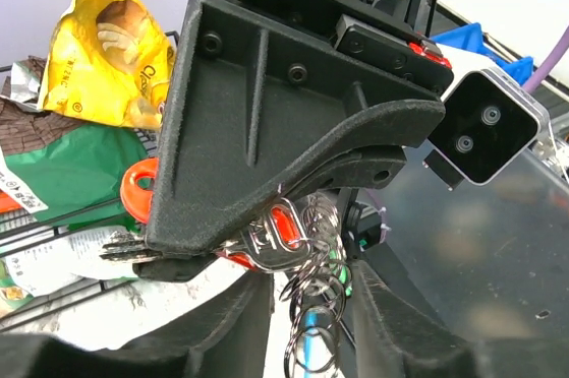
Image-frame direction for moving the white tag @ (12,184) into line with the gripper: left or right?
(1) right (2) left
1
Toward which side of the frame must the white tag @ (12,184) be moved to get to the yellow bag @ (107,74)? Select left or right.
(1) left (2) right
2
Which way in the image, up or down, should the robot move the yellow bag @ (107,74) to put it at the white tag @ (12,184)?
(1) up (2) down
2
